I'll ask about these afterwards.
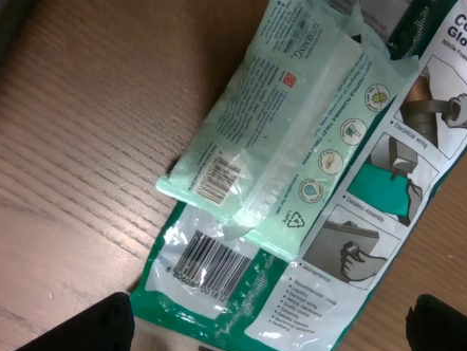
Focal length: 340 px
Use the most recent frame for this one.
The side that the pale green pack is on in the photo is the right.
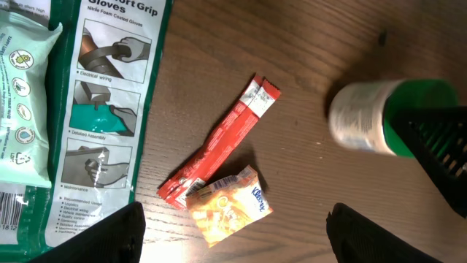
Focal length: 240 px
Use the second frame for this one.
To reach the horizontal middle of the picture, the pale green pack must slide right.
